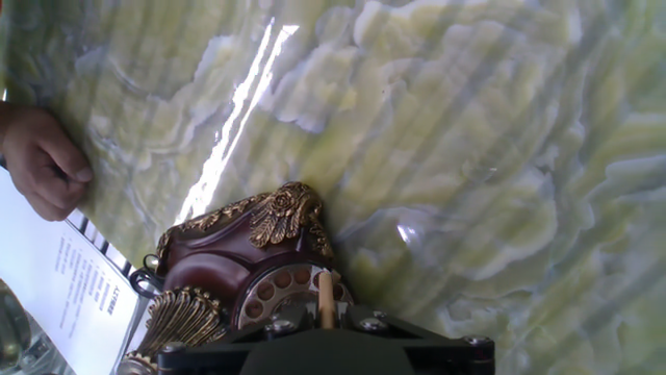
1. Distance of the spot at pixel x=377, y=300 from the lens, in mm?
393 millimeters
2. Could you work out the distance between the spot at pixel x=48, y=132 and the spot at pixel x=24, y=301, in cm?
32.4 centimeters
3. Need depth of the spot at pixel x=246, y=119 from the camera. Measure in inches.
16.1 inches
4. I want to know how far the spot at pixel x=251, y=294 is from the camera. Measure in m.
0.329 meters
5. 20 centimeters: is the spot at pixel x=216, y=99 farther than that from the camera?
yes
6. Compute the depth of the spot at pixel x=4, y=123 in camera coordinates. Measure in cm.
49.8 centimeters
